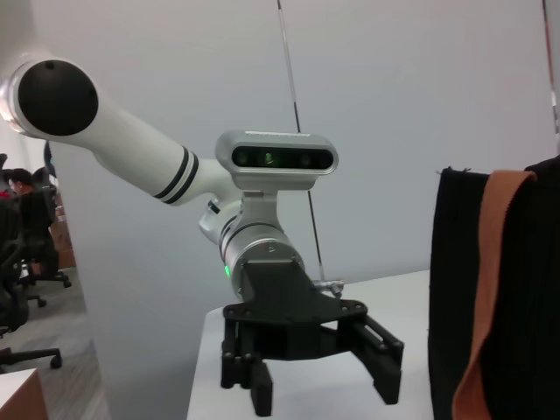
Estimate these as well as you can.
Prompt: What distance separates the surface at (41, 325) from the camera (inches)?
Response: 124.3

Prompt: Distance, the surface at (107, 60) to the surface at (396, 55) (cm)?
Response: 43.6

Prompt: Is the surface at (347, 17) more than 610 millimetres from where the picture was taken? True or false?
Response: True.

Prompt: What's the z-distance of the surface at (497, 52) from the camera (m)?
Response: 0.817

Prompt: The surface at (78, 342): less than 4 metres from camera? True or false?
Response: True.

